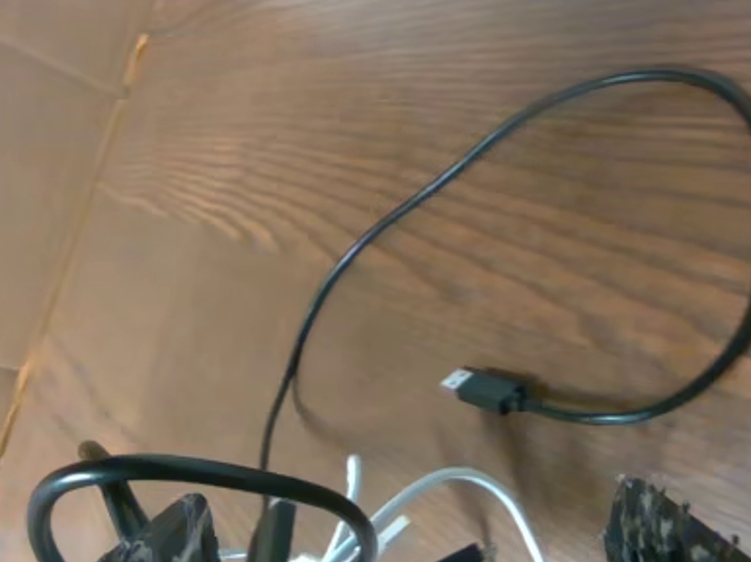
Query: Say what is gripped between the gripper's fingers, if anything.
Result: Nothing appears gripped
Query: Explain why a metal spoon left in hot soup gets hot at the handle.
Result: Metal conducts heat well, so heat travels from the soup up to the handle.
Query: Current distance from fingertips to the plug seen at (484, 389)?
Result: 0.170 m
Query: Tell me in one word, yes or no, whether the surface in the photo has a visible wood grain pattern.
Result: Yes
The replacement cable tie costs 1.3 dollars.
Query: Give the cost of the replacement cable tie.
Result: The replacement cable tie costs 1.3 dollars.
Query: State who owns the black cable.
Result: Can't tell from the photo
